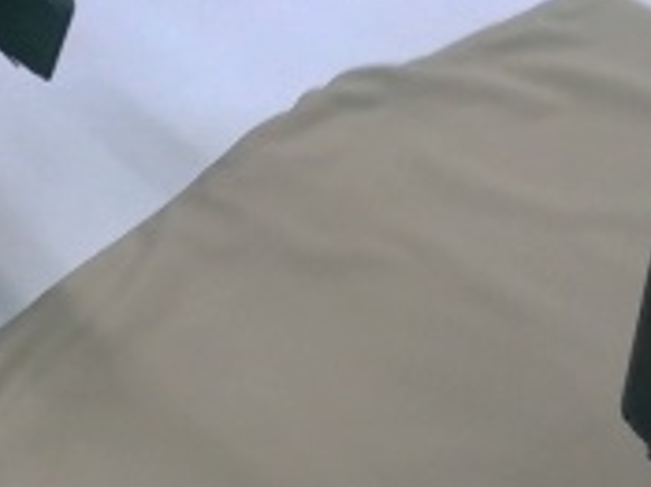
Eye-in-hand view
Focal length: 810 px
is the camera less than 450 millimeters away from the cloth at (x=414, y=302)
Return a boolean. true
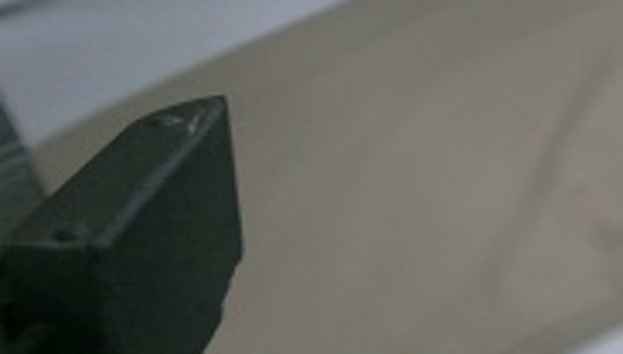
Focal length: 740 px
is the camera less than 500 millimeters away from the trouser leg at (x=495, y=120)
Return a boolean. true
